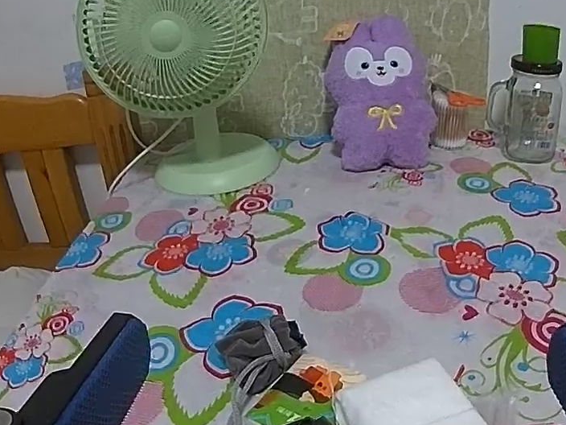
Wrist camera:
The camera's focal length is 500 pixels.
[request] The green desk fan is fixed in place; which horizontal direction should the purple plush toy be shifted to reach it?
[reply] left
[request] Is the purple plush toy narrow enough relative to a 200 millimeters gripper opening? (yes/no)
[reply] yes
